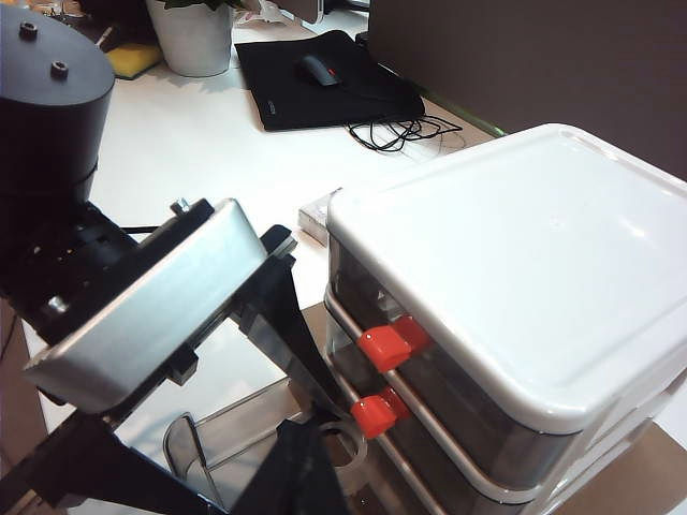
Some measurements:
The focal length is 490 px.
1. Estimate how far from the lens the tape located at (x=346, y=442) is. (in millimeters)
It's about 285 mm away.
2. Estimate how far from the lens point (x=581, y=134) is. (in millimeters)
It's about 274 mm away.
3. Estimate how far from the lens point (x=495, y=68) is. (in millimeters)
It's about 751 mm away.
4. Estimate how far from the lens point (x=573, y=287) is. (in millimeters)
It's about 183 mm away.
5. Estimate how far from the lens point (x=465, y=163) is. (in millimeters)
It's about 244 mm away.
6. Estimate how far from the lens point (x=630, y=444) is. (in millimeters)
It's about 297 mm away.
